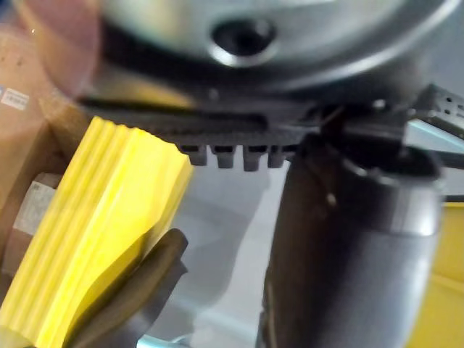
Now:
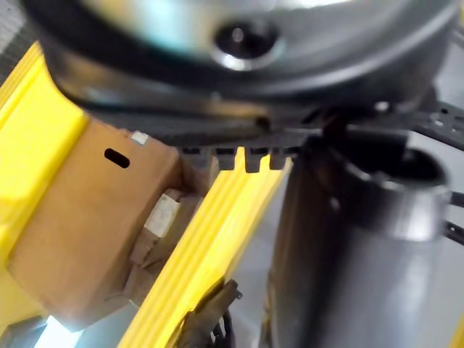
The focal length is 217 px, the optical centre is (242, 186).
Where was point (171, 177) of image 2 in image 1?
[42, 158]
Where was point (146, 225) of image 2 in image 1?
[15, 226]
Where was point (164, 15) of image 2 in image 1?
moved
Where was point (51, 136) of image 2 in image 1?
out of view
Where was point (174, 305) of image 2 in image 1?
[44, 323]
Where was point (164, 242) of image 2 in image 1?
hidden
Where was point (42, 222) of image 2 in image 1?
out of view
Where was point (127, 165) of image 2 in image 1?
out of view
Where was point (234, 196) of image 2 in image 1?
[107, 163]
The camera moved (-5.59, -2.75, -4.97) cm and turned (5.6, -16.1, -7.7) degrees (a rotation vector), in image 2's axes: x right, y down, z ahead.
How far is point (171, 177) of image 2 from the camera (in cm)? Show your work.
Same point in image 1: (42, 158)
Lens distortion: small
Without the rotation = (42, 158) rotated by (-5.6, 16.1, 7.7) degrees = (138, 164)
Disparity in x = 138 - 171 = -33 px
Pixels from centre = 138 - 242 = -104 px
Depth = (focal length * move right - pixels from centre * move ahead) / disparity = (217 * (-5.59) - (-104) * (-4.97)) / (-33) = (-1213.03 - 516.88) / (-33) = -1729.91 / (-33) = 52.4 cm
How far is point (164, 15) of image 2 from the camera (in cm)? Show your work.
Same point in image 1: it moved, so can't triangulate
Depth by eye: about 4.0 cm
